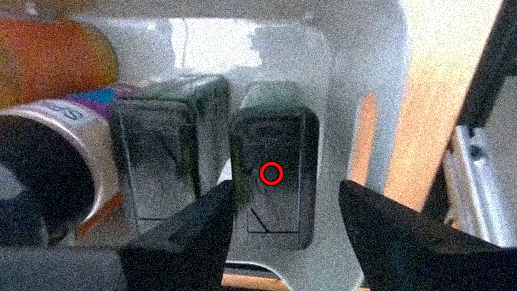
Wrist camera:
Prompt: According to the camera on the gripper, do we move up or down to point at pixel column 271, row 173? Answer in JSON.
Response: {"value": "up"}

